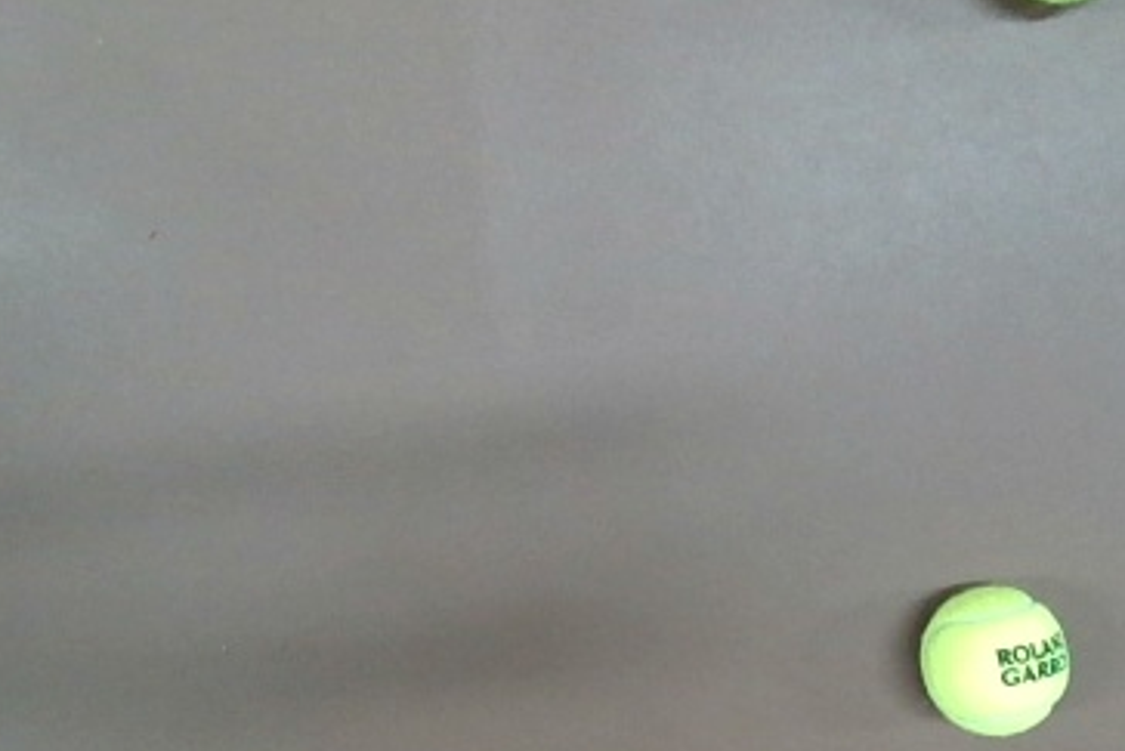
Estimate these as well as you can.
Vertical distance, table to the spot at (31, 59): 0 millimeters
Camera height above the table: 562 millimeters
